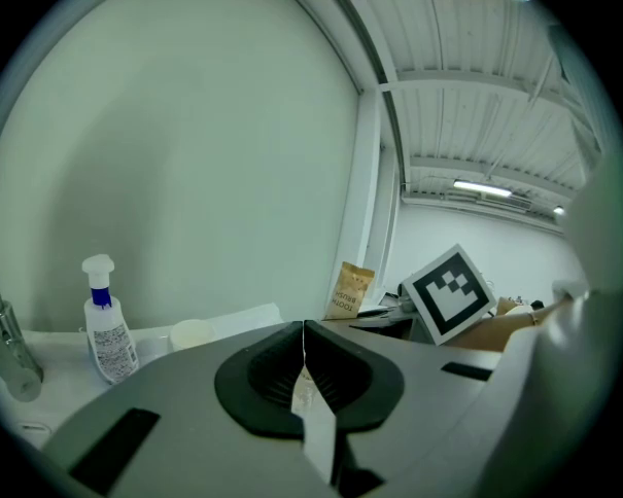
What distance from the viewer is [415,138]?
168.1cm

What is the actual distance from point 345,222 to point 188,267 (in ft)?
3.06

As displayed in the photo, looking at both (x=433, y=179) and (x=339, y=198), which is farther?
(x=433, y=179)

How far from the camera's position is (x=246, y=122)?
1.226 ft

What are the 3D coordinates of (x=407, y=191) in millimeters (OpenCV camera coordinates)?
(2049, -1221, 2948)

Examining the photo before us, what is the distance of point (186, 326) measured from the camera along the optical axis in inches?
7.39

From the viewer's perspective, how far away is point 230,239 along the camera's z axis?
41.9 cm

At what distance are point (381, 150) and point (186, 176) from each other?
2.20 meters

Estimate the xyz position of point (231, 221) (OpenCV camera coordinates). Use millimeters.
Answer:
(-230, -80, 412)

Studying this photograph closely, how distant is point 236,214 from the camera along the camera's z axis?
42.2 centimetres

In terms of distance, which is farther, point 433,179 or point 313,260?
point 433,179

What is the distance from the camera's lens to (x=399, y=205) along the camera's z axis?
112.24 inches

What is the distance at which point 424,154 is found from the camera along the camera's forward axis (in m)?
1.94

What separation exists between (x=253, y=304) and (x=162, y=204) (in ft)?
1.41

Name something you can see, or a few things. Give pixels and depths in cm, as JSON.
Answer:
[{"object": "packet", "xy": [351, 289], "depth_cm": 19.9}]

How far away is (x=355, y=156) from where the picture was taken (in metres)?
1.03

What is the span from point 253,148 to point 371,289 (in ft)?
5.82
